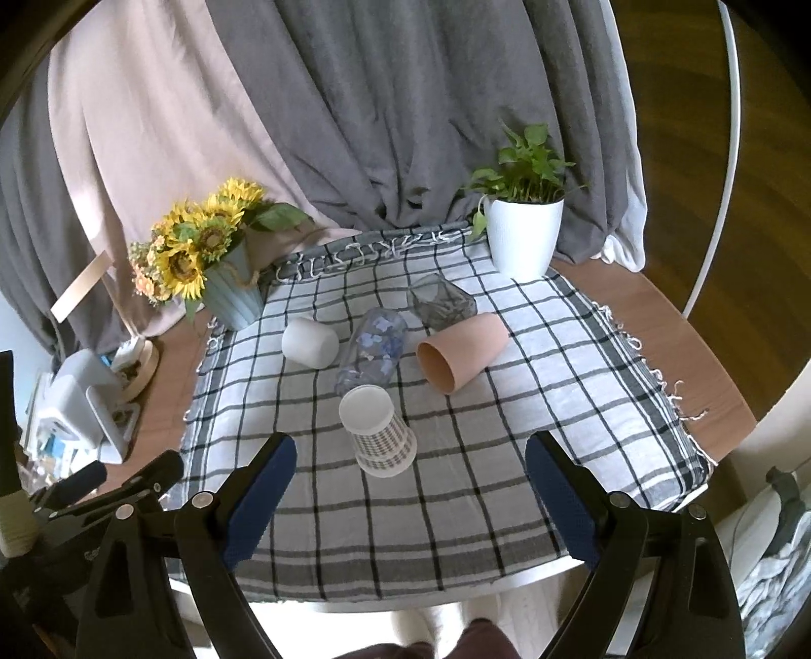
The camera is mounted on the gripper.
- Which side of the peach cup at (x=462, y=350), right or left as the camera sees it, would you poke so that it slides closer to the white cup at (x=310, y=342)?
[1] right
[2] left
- [1] right
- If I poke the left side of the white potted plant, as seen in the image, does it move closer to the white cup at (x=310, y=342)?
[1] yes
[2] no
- [2] no
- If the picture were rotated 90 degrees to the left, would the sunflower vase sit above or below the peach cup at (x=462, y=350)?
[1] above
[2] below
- [2] below
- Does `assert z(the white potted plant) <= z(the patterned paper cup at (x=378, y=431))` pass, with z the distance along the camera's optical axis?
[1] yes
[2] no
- [2] no
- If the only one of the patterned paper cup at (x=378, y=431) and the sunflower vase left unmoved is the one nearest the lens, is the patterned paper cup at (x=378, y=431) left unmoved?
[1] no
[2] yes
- [2] yes
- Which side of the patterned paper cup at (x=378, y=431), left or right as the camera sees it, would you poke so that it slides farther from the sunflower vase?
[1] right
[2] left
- [2] left
